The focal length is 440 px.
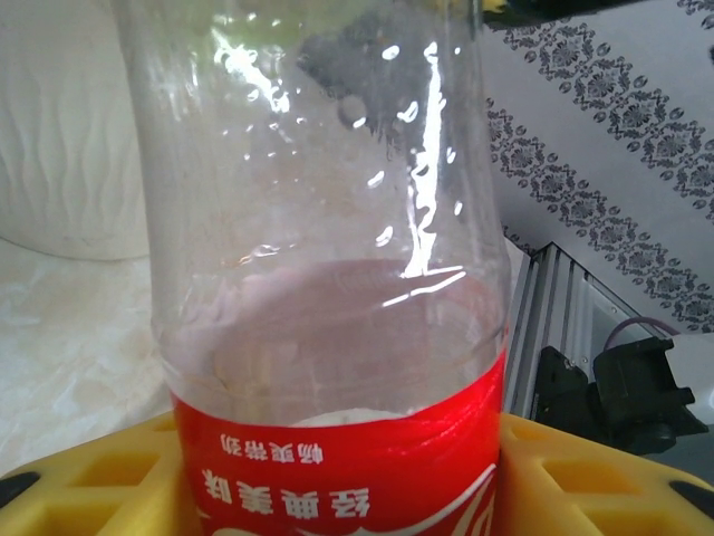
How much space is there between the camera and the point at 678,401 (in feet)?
1.14

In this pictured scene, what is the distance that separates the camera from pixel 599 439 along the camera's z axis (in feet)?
1.33

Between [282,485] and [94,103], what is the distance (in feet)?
0.72

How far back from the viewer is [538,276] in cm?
64.8

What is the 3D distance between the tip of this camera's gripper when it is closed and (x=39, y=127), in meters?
0.23

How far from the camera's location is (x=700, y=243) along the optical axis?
0.59 meters

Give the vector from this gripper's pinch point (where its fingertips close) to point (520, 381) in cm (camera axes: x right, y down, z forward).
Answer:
(19.6, 9.1, 40.8)

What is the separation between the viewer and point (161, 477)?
0.06 m

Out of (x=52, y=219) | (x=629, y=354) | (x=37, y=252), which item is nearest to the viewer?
(x=52, y=219)

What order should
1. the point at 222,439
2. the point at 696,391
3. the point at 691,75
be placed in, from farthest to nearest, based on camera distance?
1. the point at 691,75
2. the point at 696,391
3. the point at 222,439

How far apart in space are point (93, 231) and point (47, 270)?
51 mm

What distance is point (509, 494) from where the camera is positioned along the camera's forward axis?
0.07 m

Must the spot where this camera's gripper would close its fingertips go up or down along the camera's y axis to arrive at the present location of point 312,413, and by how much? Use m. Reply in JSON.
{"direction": "up", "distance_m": 0.017}

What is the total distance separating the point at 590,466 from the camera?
0.229 ft

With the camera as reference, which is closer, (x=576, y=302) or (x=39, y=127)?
(x=39, y=127)

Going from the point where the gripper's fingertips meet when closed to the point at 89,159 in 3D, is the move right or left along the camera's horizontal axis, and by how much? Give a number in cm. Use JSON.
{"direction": "left", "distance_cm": 14.5}

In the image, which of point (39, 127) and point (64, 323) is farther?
point (64, 323)

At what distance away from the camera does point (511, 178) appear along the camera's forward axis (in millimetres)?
654

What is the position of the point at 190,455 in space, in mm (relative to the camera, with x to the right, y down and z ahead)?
(-23, 26, 62)

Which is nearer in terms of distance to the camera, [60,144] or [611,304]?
[60,144]

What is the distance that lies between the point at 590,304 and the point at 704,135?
0.26 meters

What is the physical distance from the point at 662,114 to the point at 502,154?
19.3 cm

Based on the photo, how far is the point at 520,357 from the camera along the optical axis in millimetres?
523

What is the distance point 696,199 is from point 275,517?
2.292 ft

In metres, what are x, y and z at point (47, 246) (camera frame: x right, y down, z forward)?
(-0.217, -0.018, 0.313)

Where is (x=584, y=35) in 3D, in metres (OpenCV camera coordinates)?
(0.277, -0.279, 0.512)

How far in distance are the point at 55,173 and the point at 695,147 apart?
0.66 meters
